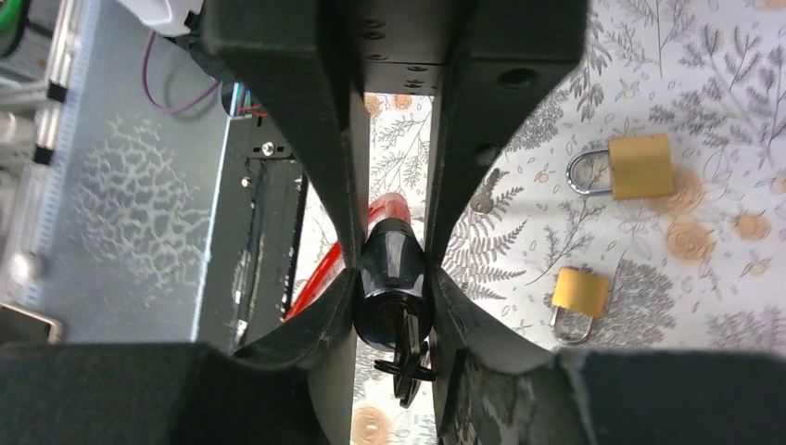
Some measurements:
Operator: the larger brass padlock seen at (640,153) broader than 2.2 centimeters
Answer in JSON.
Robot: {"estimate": true}
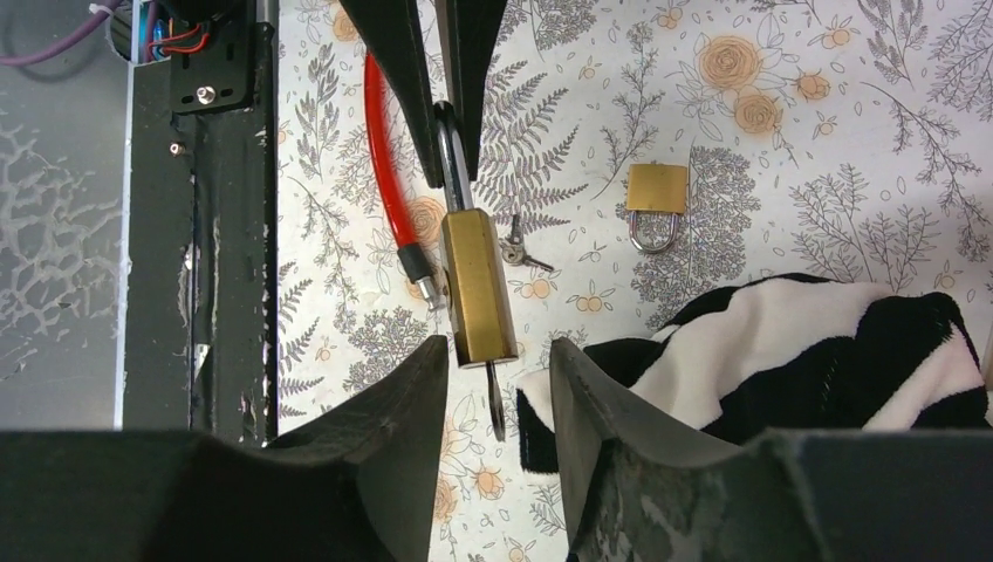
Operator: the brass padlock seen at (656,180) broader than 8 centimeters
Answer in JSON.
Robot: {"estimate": false}
